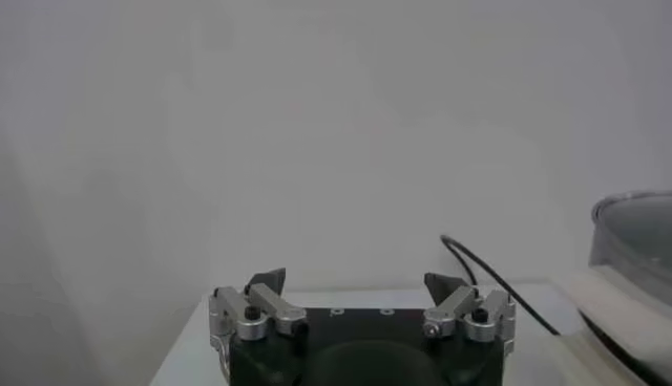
Query: Work out how far the spot at column 56, row 132 is from the camera's viewpoint. Answer in cm. Reply in plain English.
Result: It's about 47.7 cm away.
Query: closer one? the spot at column 180, row 44 / the spot at column 164, row 237
Reply in plain English.
Result: The nearer one is the spot at column 180, row 44.
Query: distance from the spot at column 590, row 81 to the spot at column 164, row 237? Answer in cm. Reply in plain English.
Result: Best guess: 66.5 cm.
Query: Is the spot at column 106, row 19 nearer the camera than the spot at column 511, row 226 is? Reply YES or NO.
Result: YES
Query: Distance from camera to the spot at column 237, row 52: does it exceed 26 cm? Reply YES or NO.
Result: YES
Query: From the spot at column 56, row 132, how far is the spot at column 180, row 44? Answer in cm. Reply in plain English.
Result: Around 21.8 cm, point to point.
Query: Need depth of the spot at column 590, row 81 from the camera. Answer in cm. Reply in plain English.
Result: Looks like 48.5 cm.
Query: distance from the spot at column 106, row 19 to the spot at column 237, row 52? Answer in cm. Reply in plain English.
Result: Around 17.0 cm.
